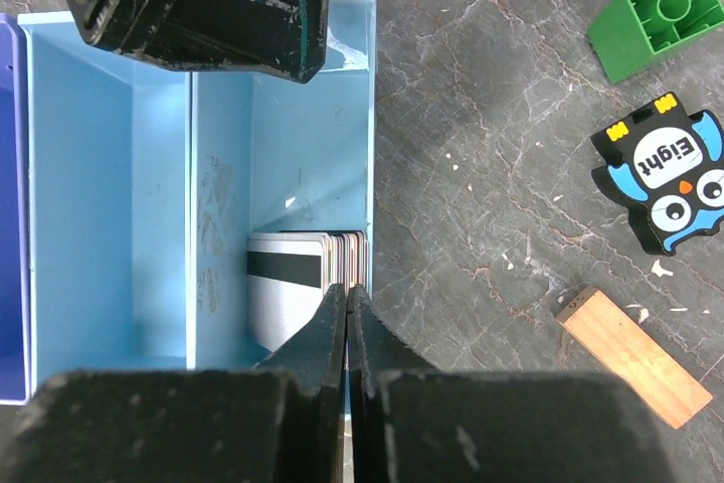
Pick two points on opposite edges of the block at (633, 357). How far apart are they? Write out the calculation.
Real size ≈ 7.7 cm
Endpoints: (573, 300), (694, 414)
Size in the image = √((694 − 573)² + (414 − 300)²) = 166 px
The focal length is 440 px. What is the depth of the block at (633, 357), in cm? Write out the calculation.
Depth = focal length × real size / size in the image = 440 × 7.7 / 166 = 20.4 cm
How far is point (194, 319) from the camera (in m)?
0.180
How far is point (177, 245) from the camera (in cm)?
25.1
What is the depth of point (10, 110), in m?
0.252
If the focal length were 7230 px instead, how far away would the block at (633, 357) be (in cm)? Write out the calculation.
Depth = focal length × real size / size in the image = 7230 × 7.7 / 166 = 335.4 cm
